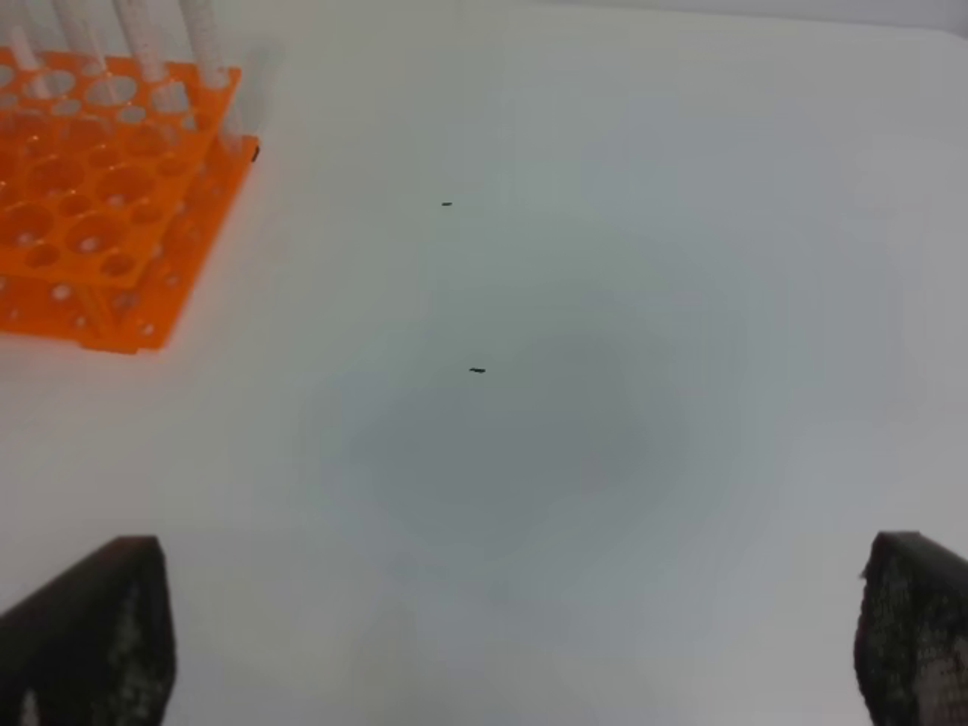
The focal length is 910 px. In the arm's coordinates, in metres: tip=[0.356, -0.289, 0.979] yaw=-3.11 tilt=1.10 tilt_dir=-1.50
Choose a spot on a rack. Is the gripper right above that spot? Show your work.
Rack: pixel (93, 229)
Where the gripper would land: below the image
Offset right in the image ≈ -0.209 m
Offset up in the image ≈ 0.296 m
Image right, in the arm's axes = (cos(yaw), sin(yaw)) = (cos(-3.11), sin(-3.11)) = (-1.000, -0.032)
Image up, in the arm's axes = (-sin(yaw), cos(yaw)) = (0.032, -1.000)
Move = offset right · image right + offset up · image up = -0.209 · (-1.000, -0.032) + 0.296 · (0.032, -1.000) = (0.218, -0.289) m
New position = tip + move = (0.356, -0.289) + (0.218, -0.289) = (0.574, -0.578) m
Distance to move = √(0.218² + (-0.289)²) = 0.362 m
Lined up (within 0.02 m)? 0.362 ≥ 0.02, so no
